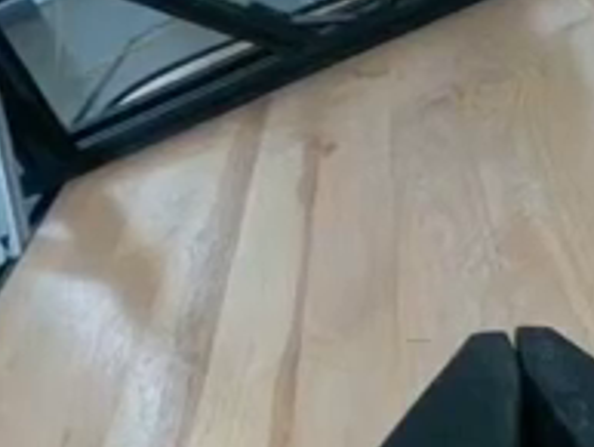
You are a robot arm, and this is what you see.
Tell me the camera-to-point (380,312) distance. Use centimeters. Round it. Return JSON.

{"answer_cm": 43}

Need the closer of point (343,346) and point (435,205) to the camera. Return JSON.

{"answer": "point (343,346)"}

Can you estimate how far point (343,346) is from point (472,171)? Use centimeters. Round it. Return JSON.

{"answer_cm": 13}

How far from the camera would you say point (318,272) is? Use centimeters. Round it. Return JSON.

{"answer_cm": 49}

